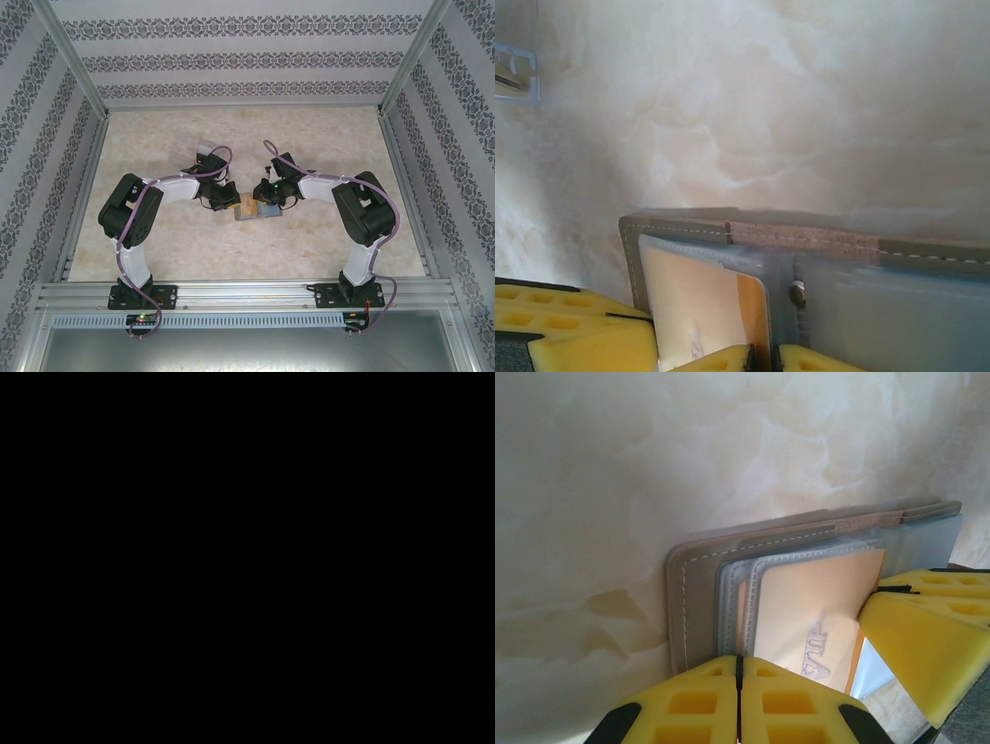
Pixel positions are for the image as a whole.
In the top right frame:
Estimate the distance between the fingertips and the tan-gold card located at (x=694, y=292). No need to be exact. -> about 3 centimeters
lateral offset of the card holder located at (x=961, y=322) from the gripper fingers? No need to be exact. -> 3 centimeters right
